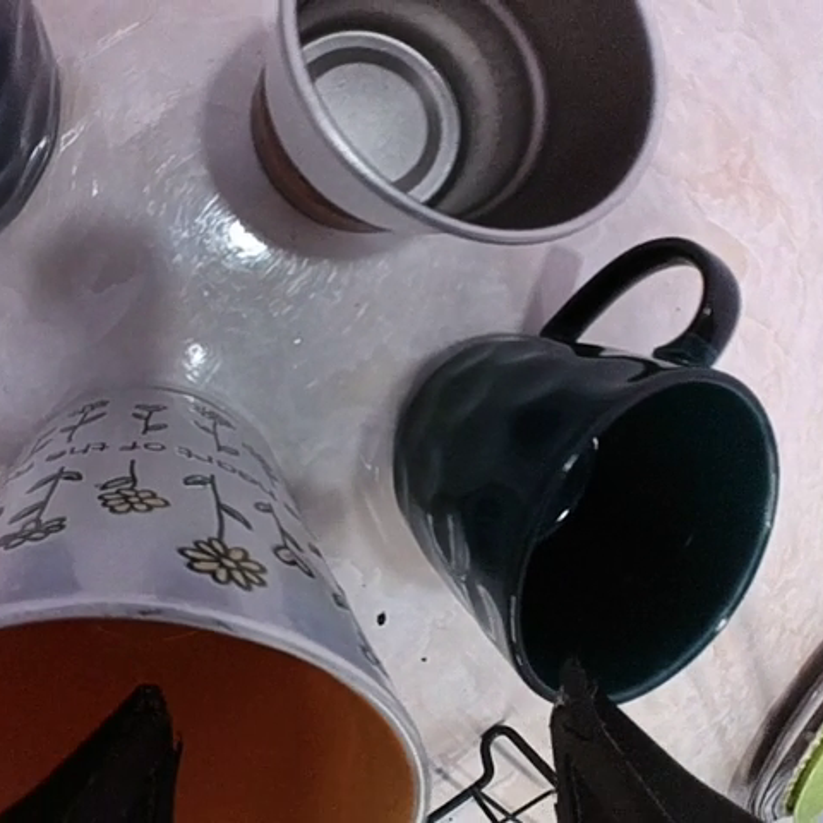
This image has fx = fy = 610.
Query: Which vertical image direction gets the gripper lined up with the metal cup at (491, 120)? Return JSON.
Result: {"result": "up"}
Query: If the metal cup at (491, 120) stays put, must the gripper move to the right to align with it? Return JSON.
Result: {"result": true}
